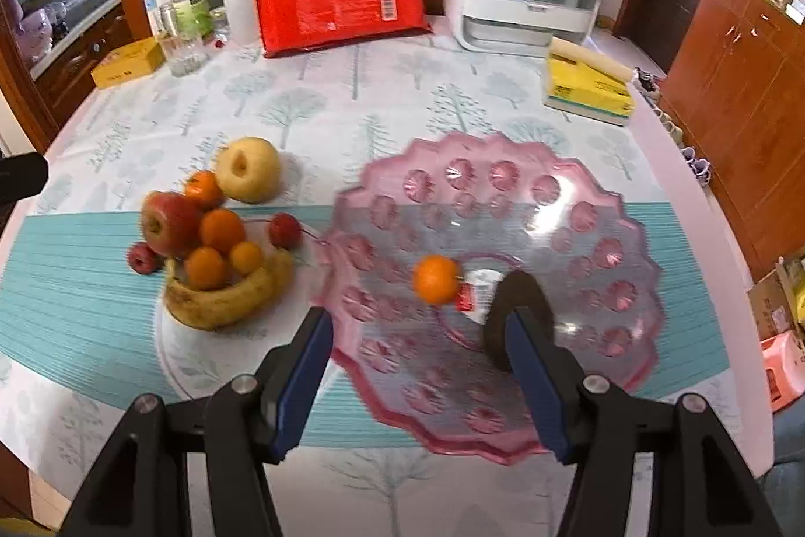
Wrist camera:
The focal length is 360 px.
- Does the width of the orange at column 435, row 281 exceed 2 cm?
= Yes
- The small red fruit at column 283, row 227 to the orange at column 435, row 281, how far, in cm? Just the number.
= 14.5
